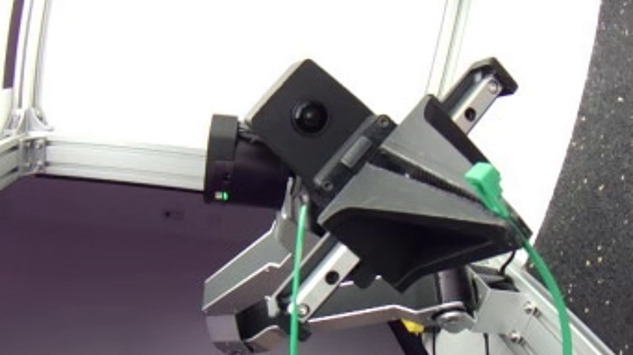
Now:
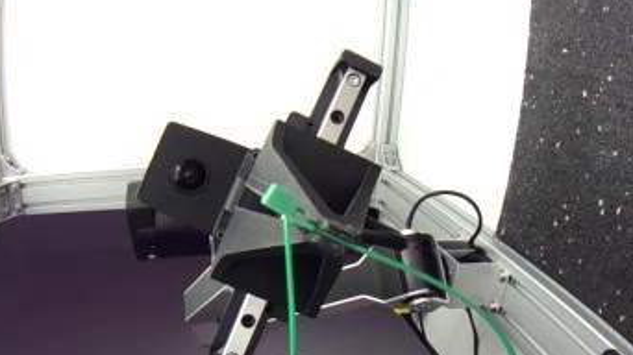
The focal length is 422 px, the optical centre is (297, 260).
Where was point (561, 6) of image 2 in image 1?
[622, 56]
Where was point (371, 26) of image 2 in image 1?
[423, 45]
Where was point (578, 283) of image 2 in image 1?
[602, 324]
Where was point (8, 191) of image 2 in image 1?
[32, 146]
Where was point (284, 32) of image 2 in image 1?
[339, 35]
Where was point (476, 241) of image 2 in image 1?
[506, 270]
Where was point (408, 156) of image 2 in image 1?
hidden
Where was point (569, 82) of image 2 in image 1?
[620, 129]
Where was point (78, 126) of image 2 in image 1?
[116, 93]
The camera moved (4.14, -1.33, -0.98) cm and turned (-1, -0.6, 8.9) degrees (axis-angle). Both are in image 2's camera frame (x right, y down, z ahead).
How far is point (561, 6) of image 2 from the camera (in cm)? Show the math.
Match in image 1: (622, 56)
Lens distortion: too large to triangulate
Depth ~ 30.9 cm
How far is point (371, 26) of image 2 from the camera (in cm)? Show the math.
Match in image 1: (423, 45)
Lens distortion: too large to triangulate
Depth ~ 69.5 cm
